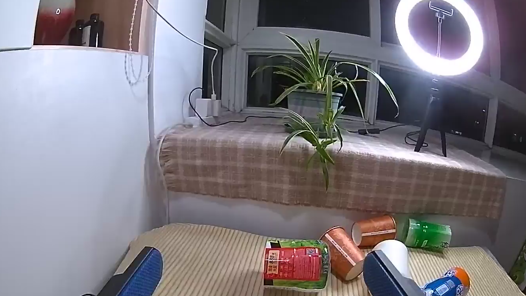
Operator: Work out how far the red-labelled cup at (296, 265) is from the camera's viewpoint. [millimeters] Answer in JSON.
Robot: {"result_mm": 327}
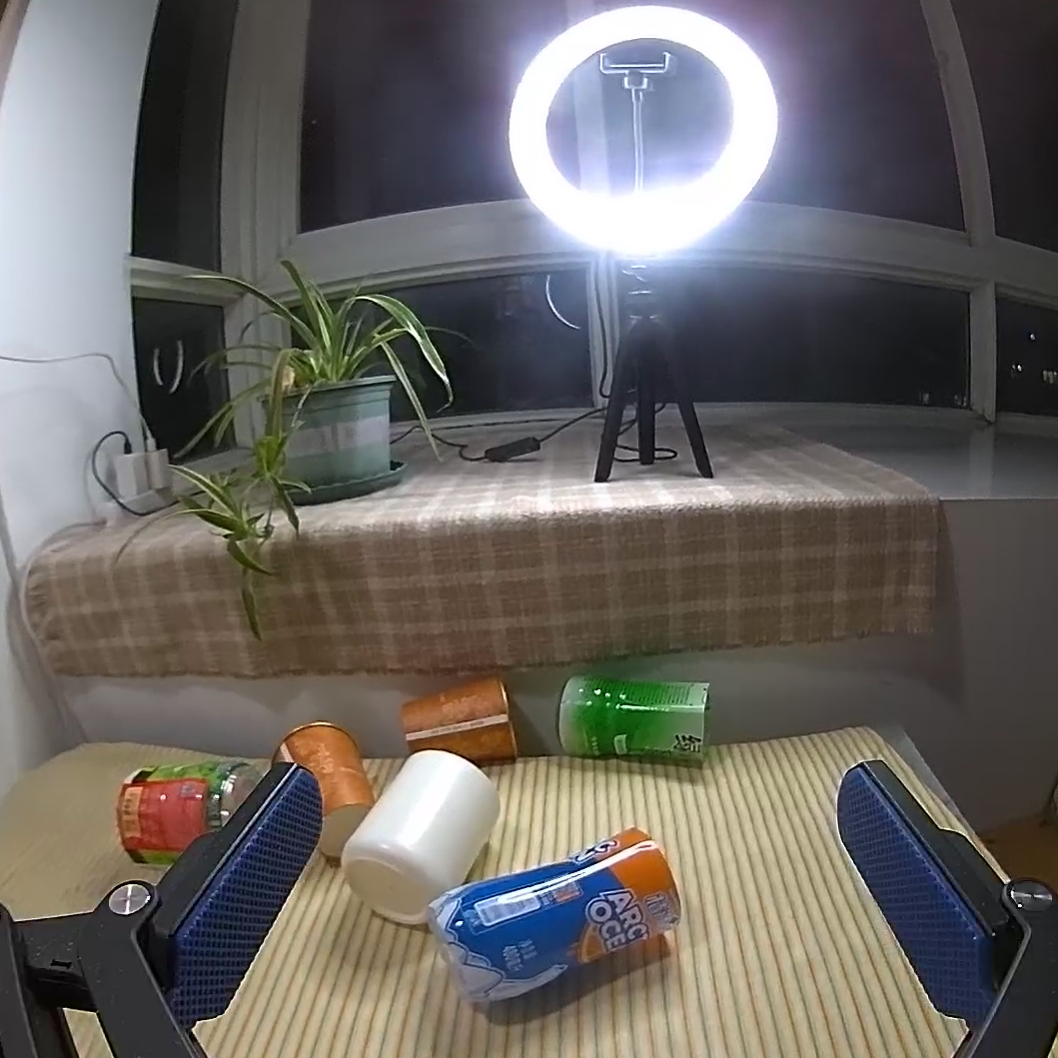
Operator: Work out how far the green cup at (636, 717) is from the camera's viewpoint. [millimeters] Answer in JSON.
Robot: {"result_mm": 457}
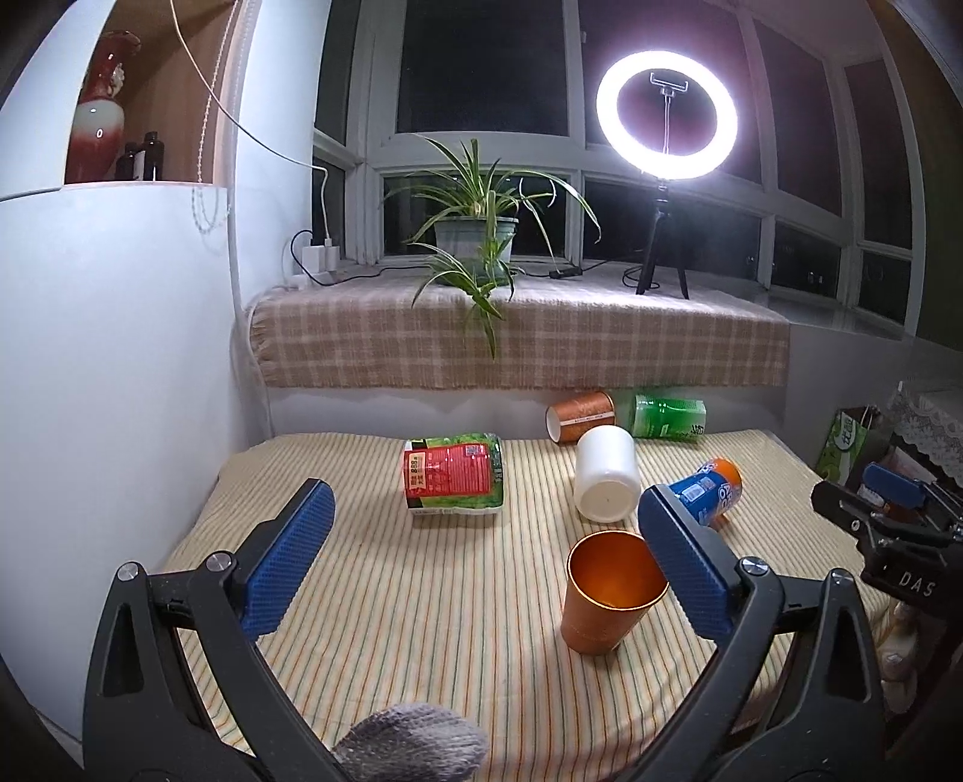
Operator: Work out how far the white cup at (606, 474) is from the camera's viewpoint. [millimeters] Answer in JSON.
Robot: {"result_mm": 336}
